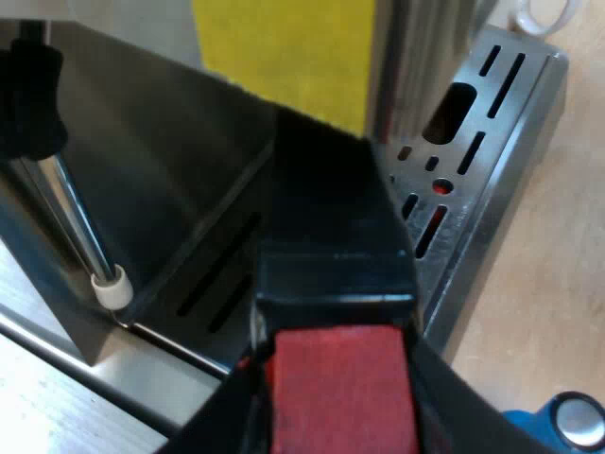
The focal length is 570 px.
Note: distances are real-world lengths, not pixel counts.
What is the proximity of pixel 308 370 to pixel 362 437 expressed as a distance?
0.012 meters

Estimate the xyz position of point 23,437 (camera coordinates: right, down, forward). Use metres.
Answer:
(-0.111, 0.076, 0.224)

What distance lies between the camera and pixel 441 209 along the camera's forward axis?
11.67 inches

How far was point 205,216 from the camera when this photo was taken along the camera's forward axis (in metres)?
0.278

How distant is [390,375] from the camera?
0.275 feet

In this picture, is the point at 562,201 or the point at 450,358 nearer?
the point at 450,358

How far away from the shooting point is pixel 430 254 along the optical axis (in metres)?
0.275

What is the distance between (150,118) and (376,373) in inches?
6.26

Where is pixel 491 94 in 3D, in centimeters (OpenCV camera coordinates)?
(10.9, -8.8, 34.6)

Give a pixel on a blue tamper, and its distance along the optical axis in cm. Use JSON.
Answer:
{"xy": [567, 422], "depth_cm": 21.6}

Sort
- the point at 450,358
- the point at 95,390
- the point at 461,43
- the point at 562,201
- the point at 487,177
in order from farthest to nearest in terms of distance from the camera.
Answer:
the point at 562,201 → the point at 487,177 → the point at 450,358 → the point at 95,390 → the point at 461,43

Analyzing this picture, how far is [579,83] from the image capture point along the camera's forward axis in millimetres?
451

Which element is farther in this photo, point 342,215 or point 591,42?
point 591,42

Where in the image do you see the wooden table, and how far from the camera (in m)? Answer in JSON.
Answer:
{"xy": [548, 265], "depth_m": 0.343}

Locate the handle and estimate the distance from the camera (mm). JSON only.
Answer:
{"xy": [331, 218], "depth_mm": 97}

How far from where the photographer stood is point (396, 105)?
7.4 centimetres

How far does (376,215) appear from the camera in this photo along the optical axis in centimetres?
9.9

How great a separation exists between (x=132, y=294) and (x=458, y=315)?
14.5 centimetres

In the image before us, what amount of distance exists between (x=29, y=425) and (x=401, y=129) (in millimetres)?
212

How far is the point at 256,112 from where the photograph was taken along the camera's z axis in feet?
0.931
